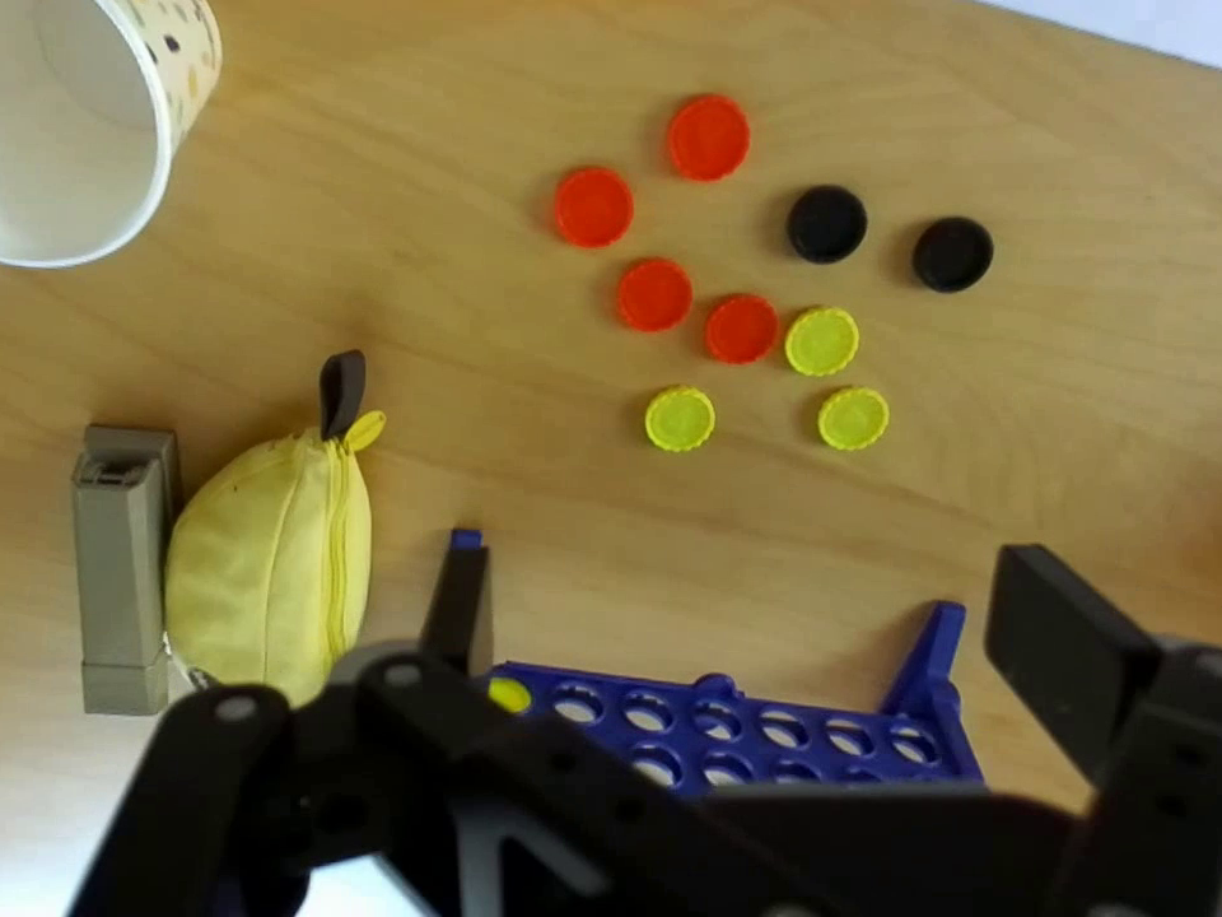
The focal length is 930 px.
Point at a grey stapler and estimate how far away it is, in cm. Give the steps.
Pixel: (121, 587)
Edges: (123, 429), (128, 714)
Apparent span = √((128 - 123)² + (714 - 429)²) = 285 px
Actual span ≈ 13.5 cm
Distance from the camera = focal length × actual span / apparent span = 930 × 13.5 / 285 = 44.1 cm
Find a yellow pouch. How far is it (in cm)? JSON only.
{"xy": [273, 562], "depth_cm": 41.6}
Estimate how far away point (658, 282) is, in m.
0.393
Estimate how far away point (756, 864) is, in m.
0.076
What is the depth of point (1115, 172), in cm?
37.7
